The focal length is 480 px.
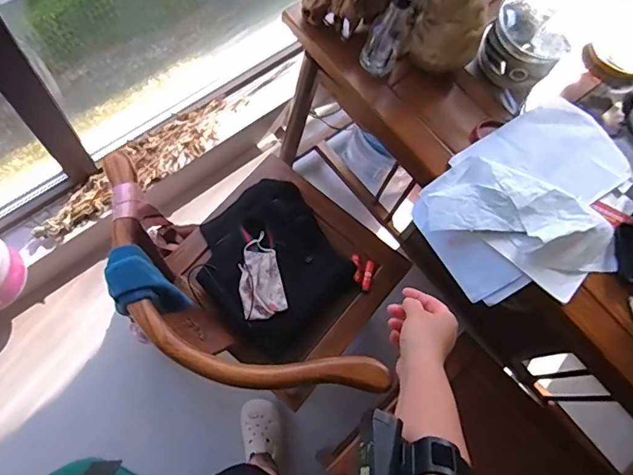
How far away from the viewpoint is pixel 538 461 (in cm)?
129.8

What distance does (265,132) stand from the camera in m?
1.620

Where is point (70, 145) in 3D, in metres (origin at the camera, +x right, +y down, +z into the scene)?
(-0.679, -0.253, 1.257)

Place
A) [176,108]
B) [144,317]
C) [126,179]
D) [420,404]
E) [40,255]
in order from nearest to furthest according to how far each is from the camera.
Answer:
[420,404], [144,317], [126,179], [40,255], [176,108]

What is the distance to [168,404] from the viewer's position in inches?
53.64

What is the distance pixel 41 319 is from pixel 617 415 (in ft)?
5.808

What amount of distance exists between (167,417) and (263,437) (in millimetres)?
296

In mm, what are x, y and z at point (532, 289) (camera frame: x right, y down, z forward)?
(592, 145, 1375)

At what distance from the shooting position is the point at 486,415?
54.92 inches

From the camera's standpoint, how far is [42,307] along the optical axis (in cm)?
138.9

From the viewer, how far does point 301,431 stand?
4.388 feet

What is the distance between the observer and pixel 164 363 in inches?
55.37

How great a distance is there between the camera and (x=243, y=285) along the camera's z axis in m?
0.992

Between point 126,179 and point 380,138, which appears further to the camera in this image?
point 380,138

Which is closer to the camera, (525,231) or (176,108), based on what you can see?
(525,231)

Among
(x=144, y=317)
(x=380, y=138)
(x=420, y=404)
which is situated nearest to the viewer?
(x=420, y=404)

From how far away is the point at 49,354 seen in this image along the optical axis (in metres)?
1.354

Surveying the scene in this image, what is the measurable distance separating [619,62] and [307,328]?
0.944m

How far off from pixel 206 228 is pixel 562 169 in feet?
2.450

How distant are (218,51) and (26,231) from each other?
849mm

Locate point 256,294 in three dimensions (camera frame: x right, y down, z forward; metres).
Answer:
(-0.127, 0.119, 0.981)

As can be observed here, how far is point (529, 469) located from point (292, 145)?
108.5cm
